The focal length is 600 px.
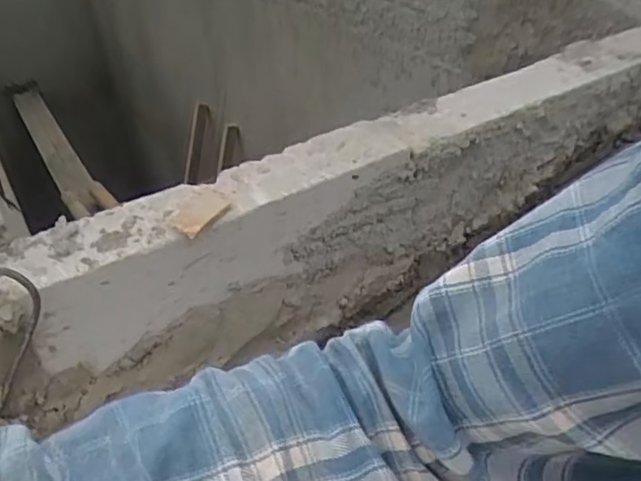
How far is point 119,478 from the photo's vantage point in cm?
20.9

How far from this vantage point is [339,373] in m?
0.257

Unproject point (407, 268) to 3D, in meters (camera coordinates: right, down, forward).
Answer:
(0.121, 0.039, 0.836)

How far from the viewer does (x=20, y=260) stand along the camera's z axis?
59.9 centimetres

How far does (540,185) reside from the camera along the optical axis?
0.913 metres

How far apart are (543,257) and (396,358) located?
0.254ft

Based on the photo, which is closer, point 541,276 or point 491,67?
point 541,276

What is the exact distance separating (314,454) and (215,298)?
0.477m

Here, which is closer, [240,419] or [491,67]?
[240,419]

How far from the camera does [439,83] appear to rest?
1.651 meters

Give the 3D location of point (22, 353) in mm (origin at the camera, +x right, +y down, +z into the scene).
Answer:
(-290, 110, 571)

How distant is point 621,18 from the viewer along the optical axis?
108.0 centimetres

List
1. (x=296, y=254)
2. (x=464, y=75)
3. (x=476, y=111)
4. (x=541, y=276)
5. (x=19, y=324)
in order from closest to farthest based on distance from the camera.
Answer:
(x=541, y=276) → (x=19, y=324) → (x=296, y=254) → (x=476, y=111) → (x=464, y=75)

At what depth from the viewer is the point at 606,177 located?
0.232 metres

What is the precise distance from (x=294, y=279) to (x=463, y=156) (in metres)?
0.281

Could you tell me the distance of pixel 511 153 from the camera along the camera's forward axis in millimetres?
856

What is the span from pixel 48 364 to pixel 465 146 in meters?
0.570

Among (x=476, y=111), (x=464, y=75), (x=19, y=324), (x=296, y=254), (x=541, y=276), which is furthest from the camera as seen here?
(x=464, y=75)

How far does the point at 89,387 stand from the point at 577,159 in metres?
0.767

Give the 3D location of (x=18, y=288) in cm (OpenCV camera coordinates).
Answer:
(-28.8, 4.6, 55.9)

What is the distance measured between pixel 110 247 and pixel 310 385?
0.426 m

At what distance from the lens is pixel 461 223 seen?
2.820 ft

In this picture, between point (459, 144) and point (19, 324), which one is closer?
point (19, 324)
